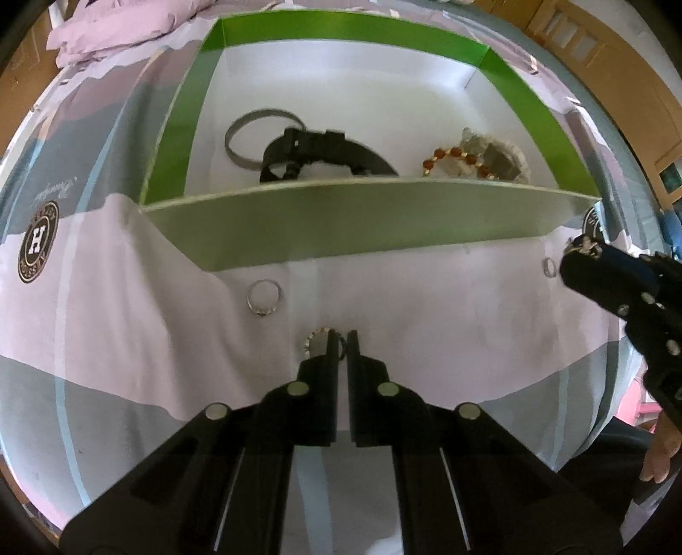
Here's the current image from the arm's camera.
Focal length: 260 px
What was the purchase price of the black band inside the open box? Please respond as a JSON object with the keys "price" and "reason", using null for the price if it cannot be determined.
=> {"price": null, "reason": "The purchase price of the black band cannot be determined from the photo."}
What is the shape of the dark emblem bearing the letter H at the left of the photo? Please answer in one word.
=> Circular
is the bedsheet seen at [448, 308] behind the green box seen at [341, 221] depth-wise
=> yes
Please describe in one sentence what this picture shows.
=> A black gripper is positioned over a bed covered with a patterned sheet, on which small rings lie in front of an open green and white box holding several bands and beaded accessories.
